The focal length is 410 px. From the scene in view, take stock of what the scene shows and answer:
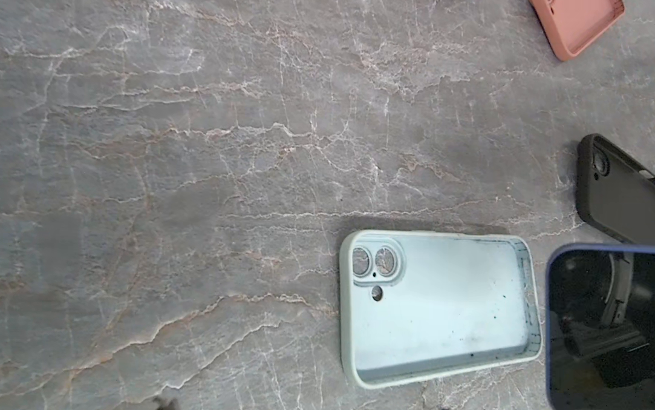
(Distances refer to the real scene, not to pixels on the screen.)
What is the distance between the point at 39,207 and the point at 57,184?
11 mm

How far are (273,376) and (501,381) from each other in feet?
0.509

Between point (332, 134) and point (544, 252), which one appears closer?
point (332, 134)

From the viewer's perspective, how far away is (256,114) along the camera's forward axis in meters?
0.210

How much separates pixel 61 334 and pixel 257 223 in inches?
3.61

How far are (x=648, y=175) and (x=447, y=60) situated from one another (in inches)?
9.71

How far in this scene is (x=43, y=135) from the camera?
160mm

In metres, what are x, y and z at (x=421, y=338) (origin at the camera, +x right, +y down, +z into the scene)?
(0.053, 0.071, 0.237)

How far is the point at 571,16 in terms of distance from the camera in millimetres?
391

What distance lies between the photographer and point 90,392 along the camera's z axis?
0.505 ft

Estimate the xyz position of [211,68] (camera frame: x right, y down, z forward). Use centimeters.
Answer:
(-5.9, -6.5, 20.2)

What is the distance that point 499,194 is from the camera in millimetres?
295

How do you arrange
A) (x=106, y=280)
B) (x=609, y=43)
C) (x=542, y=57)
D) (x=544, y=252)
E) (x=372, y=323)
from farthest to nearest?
(x=609, y=43) > (x=542, y=57) > (x=544, y=252) > (x=372, y=323) > (x=106, y=280)

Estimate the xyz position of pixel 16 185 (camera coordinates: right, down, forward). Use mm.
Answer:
(-122, -7, 153)

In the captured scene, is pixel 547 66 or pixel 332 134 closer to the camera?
pixel 332 134

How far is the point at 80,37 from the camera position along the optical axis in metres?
0.173

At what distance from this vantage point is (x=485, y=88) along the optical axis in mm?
310

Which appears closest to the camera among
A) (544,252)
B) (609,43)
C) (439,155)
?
(439,155)

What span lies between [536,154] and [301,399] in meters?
0.251

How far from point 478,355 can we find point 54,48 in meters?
0.274

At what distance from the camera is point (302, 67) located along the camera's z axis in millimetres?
230

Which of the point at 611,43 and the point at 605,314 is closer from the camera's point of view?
the point at 605,314

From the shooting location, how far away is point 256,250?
0.197 m
